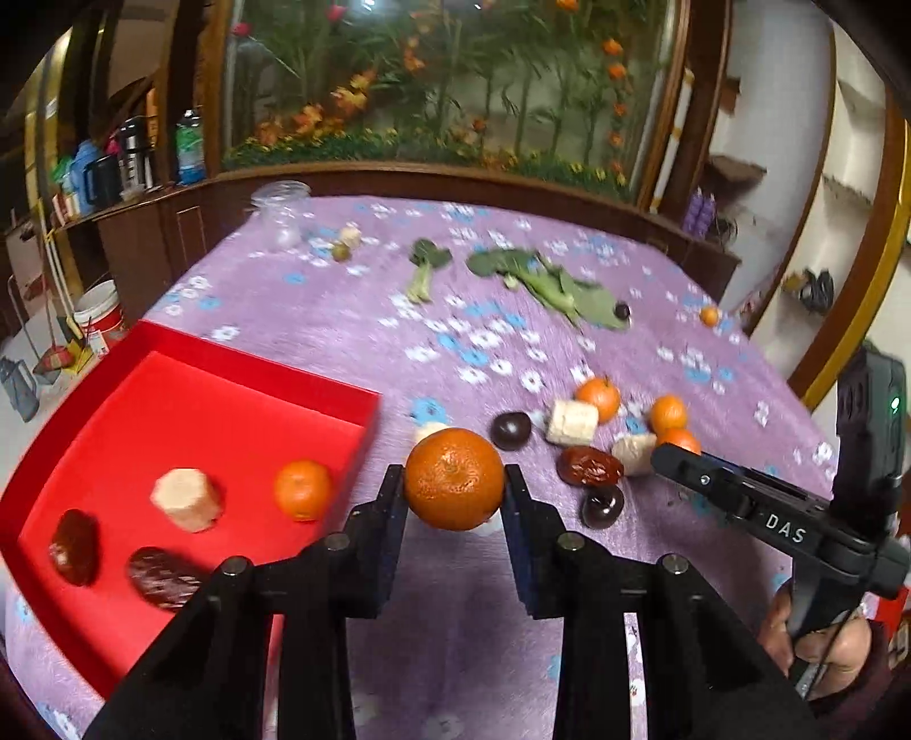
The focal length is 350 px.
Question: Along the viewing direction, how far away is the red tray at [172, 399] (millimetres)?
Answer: 200 millimeters from the camera.

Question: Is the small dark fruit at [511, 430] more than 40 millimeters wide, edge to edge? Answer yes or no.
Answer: no

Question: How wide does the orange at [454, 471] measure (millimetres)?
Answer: Close to 32 millimeters.

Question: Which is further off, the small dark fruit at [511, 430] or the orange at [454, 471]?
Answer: The more distant is the small dark fruit.

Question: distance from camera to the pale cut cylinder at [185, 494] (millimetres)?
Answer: Depth: 136 millimeters.

